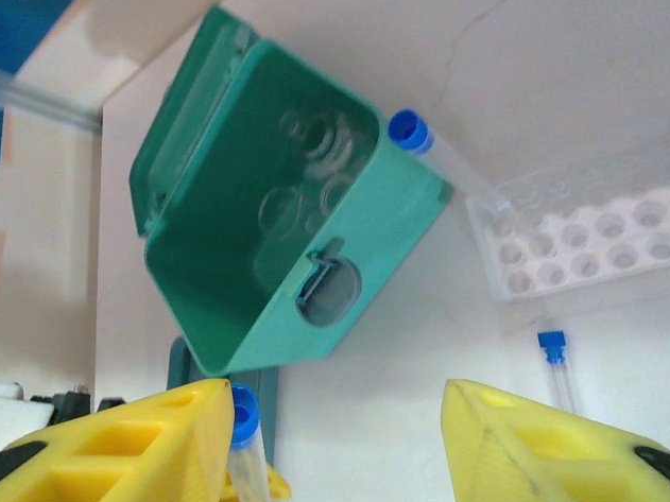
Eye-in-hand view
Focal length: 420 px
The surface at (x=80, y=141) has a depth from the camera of 773 millimetres.
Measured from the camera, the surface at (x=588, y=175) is 277 millimetres away.
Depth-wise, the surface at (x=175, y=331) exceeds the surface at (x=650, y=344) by 288 millimetres.
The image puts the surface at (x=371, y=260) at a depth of 312 millimetres.
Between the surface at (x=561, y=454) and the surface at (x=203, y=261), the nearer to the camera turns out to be the surface at (x=561, y=454).
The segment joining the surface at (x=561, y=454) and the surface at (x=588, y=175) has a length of 258 millimetres.
